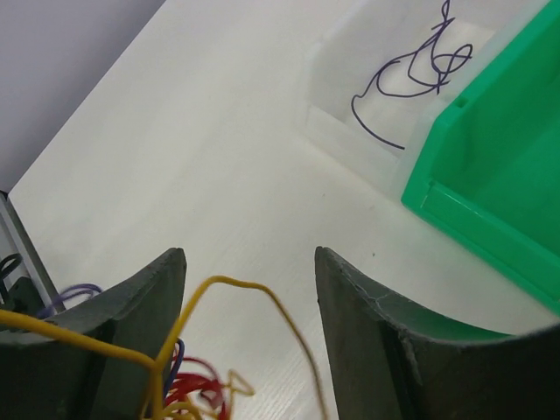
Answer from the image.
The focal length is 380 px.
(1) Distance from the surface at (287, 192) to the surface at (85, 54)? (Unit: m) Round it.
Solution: I'd say 0.45m.
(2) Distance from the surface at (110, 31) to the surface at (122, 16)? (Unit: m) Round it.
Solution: I'd say 0.03m.
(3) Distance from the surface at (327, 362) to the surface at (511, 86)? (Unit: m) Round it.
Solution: I'd say 0.22m.
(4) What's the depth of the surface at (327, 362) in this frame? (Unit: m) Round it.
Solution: 0.28m from the camera.
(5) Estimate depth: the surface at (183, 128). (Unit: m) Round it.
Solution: Roughly 0.44m.
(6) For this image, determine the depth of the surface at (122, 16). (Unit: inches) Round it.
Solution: I'd say 23in.
